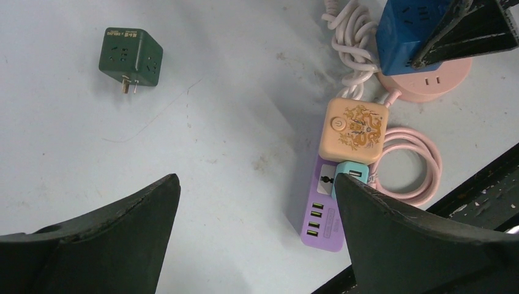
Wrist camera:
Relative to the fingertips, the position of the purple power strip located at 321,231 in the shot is lower.
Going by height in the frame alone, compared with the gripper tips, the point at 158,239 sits lower.
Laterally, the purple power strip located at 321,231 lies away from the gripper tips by 7cm to the right.
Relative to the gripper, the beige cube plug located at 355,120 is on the right.
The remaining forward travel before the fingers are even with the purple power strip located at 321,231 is 3cm.
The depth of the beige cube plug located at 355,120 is 25cm.
